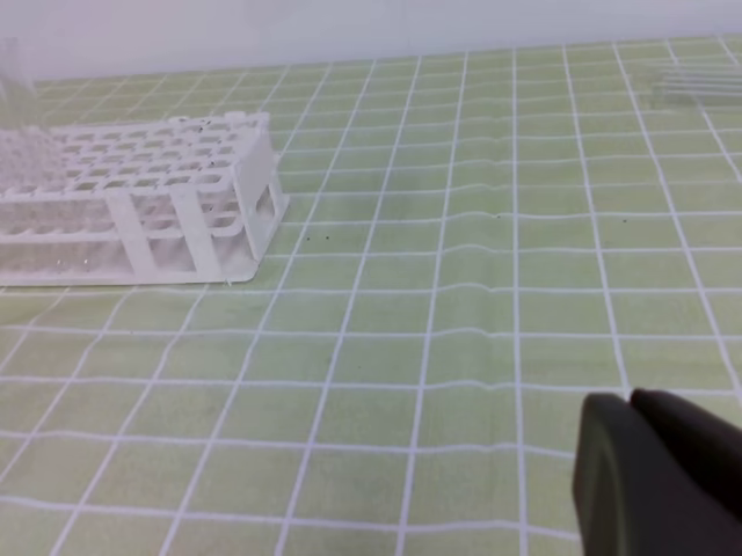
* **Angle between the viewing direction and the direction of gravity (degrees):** 56
